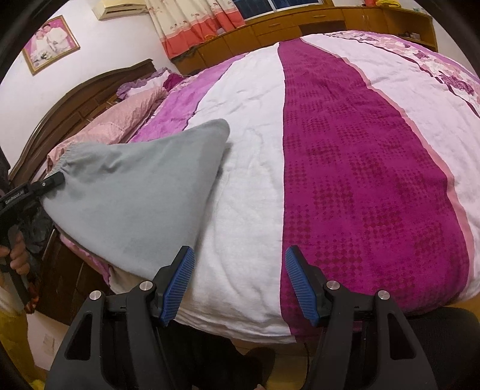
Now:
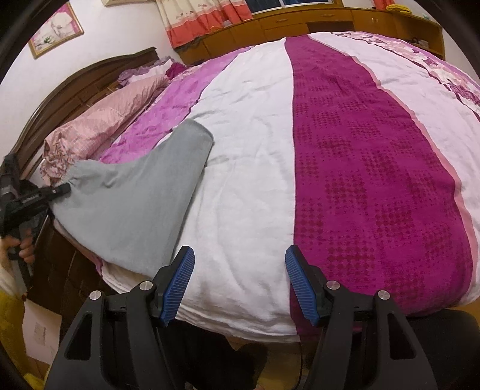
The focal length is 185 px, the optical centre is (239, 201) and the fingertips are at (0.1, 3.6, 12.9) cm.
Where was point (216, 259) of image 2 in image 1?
[212, 266]
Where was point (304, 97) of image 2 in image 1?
[294, 105]
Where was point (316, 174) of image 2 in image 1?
[304, 181]
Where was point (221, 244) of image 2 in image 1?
[217, 252]
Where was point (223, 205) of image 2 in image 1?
[218, 215]
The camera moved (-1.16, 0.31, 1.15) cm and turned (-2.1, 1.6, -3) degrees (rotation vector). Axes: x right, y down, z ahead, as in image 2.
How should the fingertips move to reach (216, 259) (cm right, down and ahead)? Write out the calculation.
Match in image 1: (212, 266)
Lens distortion: small
With the camera's turn undone = (212, 266) rotated by (2.1, -1.6, 3) degrees = (204, 257)
Disparity in x = 204 - 216 = -12 px
Pixels from centre = 204 - 239 = -35 px
Depth = (focal length * move right - pixels from centre * move ahead) / disparity = (185 * (-1.16) - (-35) * 1.15) / (-12) = (-214.6 - (-40.25)) / (-12) = -174.35 / (-12) = 14.5 cm
Right of the camera ≈ -2.0 cm
Down from the camera ≈ 4.9 cm
From the fingertips = (right, down, depth) - fingertips = (-2.0, 4.9, 14.5) - (0.1, 3.6, 12.9) = (-2.1, 1.3, 1.6) cm
Would the fingertips close on that exact spot? maybe
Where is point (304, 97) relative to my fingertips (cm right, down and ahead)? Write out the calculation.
Match in image 1: (294, 105)
Lens distortion: too large to triangulate
Estimated depth ≈ 24.4 cm
Right of the camera ≈ 10.1 cm
Down from the camera ≈ -16.2 cm
From the fingertips = (right, down, depth) - fingertips = (10.1, -16.2, 24.4) - (0.1, 3.6, 12.9) = (10.0, -19.8, 11.5) cm
Would the fingertips close on that exact spot? no
